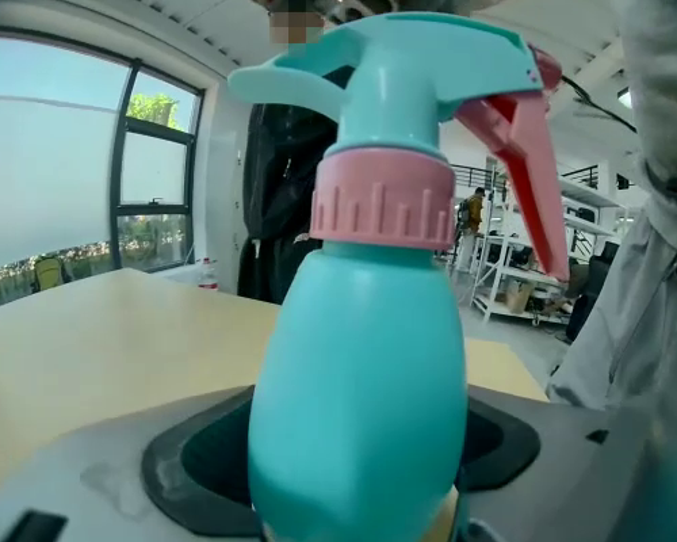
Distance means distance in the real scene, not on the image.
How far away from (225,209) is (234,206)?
4.61 inches

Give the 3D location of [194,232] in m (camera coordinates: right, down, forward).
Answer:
(-1.835, -0.520, 2.315)

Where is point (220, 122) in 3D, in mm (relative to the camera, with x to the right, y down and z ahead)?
(-1454, -1852, 2062)

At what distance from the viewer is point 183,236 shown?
226.7cm

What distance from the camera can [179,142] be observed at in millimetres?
1876

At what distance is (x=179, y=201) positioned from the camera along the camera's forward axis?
2.087 meters

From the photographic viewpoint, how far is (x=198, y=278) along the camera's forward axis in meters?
2.175

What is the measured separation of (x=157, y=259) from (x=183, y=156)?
1.259m

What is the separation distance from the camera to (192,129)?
1.979 metres

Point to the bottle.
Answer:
(360, 388)

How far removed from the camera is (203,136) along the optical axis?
6.604 feet

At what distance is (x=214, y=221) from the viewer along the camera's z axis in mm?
2153

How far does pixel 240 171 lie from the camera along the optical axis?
2.047 metres
